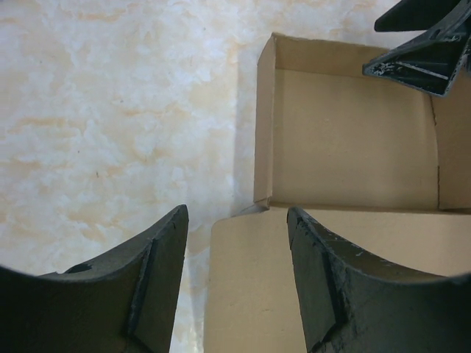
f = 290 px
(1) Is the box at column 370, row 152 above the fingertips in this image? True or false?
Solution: true
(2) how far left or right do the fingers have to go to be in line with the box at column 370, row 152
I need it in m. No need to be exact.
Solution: 0.17 right
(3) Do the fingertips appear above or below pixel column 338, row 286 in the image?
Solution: above
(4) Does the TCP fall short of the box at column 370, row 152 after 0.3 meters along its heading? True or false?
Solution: false
